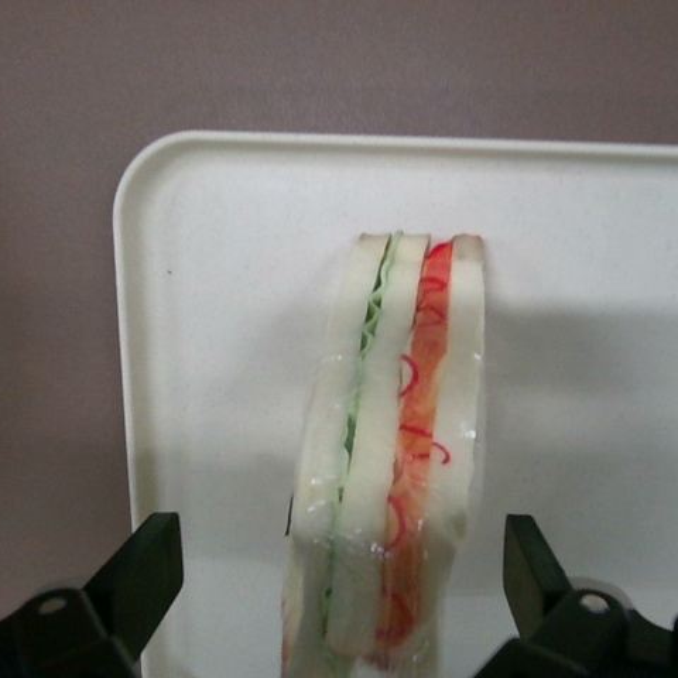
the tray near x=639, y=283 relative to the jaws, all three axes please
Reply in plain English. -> The tray near x=639, y=283 is 10.7 cm right, 6.8 cm up and 5.4 cm forward.
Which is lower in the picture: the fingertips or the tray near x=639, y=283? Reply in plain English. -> The fingertips are lower in the picture.
